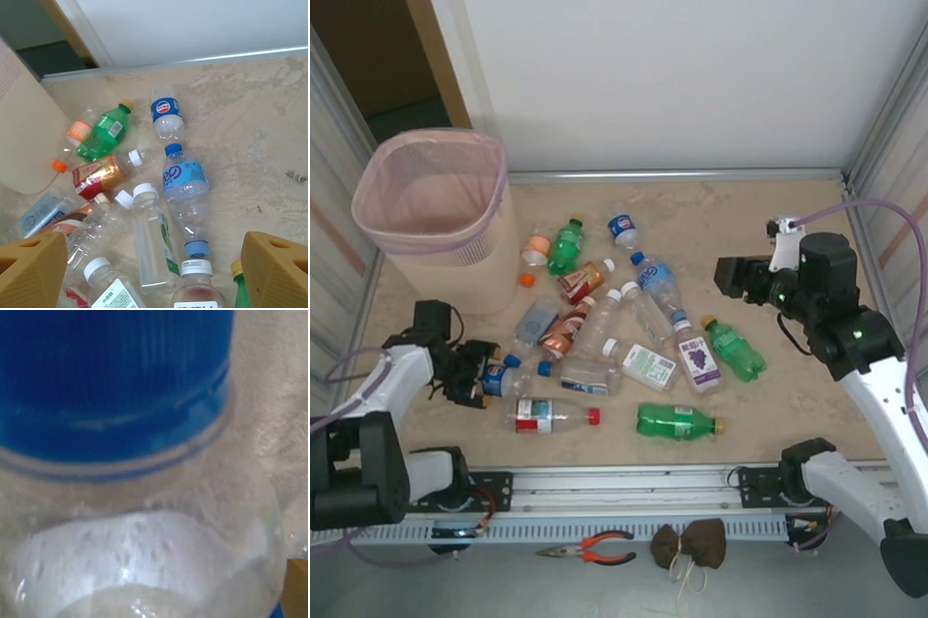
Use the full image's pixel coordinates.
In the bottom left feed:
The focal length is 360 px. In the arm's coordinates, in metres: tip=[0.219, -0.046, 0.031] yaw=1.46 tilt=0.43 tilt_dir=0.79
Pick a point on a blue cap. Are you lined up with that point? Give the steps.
Blue cap: pixel (92, 350)
Spot straight below the gripper: (122, 520)
Offset right in the image ≈ -0.006 m
Offset up in the image ≈ 0.060 m
Image right, in the arm's axes = (cos(yaw), sin(yaw)) = (cos(1.46), sin(1.46)) = (0.111, 0.994)
Image up, in the arm's axes = (-sin(yaw), cos(yaw)) = (-0.994, 0.111)
Move = offset right · image right + offset up · image up = -0.006 · (0.111, 0.994) + 0.060 · (-0.994, 0.111) = (-0.060, 0.001) m
New position = tip + move = (0.219, -0.046) + (-0.060, 0.001) = (0.159, -0.045) m
Distance to move = √((-0.060)² + 0.001²) = 0.060 m
Lined up (within 0.02 m)? 0.060 ≥ 0.02, so no
